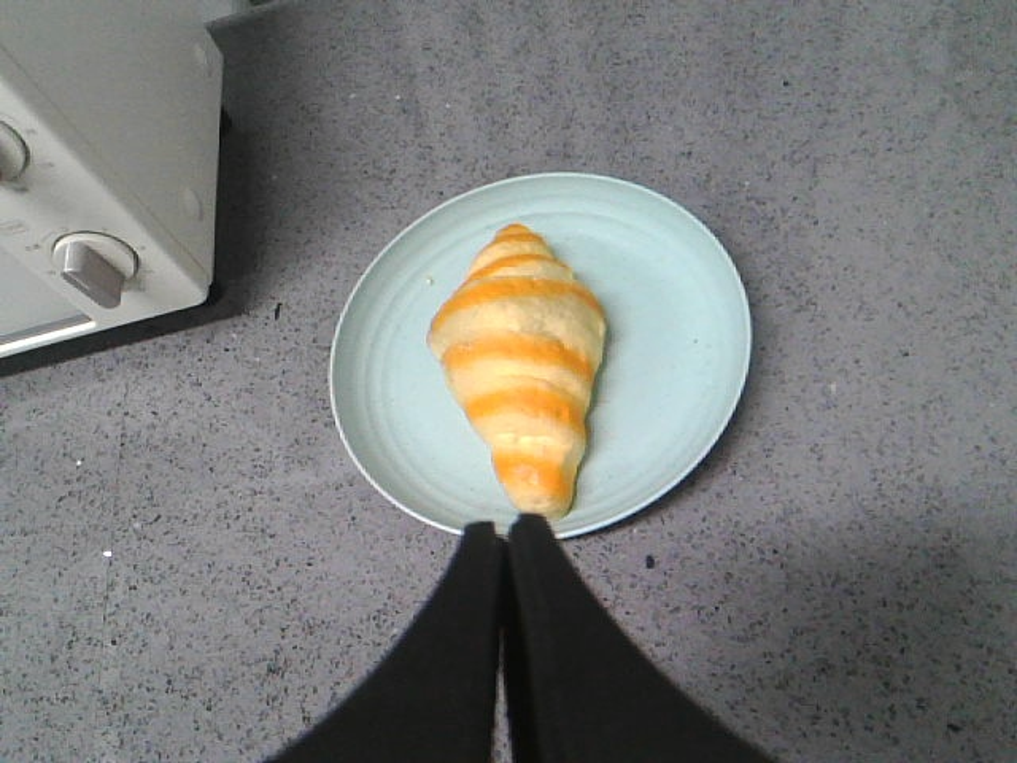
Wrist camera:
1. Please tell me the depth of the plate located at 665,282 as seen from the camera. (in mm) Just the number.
389
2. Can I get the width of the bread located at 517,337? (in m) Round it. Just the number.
0.07
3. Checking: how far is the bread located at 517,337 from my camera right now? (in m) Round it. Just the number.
0.34
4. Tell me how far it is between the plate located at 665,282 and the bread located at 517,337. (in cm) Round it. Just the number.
9
